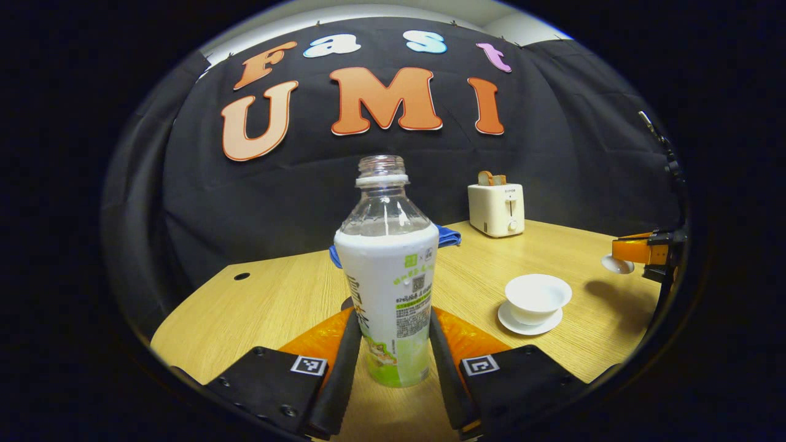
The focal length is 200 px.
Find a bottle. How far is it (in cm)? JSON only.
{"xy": [385, 240], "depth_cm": 8.9}
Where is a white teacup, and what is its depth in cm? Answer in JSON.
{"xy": [538, 293], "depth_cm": 18.9}
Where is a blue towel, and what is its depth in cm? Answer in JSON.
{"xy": [449, 235], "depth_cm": 57.2}
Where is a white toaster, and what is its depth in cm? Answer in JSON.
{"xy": [495, 200], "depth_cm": 52.2}
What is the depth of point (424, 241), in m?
0.093
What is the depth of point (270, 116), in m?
0.489
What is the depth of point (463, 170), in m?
0.730
